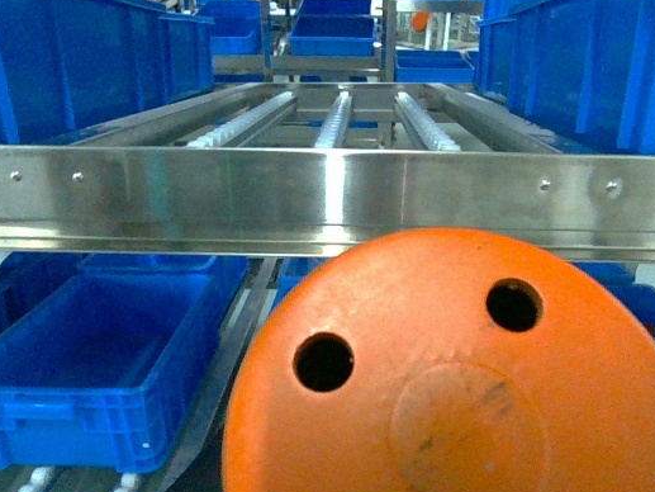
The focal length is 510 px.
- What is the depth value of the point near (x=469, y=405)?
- roughly 6.7 centimetres
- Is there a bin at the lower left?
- Yes, an open plastic bin sits at the lower left.
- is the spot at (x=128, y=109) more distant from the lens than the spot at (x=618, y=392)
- yes
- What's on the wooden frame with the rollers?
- The frame is metal, not wood.
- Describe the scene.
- A rounded orange object with two dark holes fills the lower right, close to the camera. Behind it is a shiny metal frame with rows of rollers running away from the camera. Blue plastic bins sit below, beside and beyond the frame.
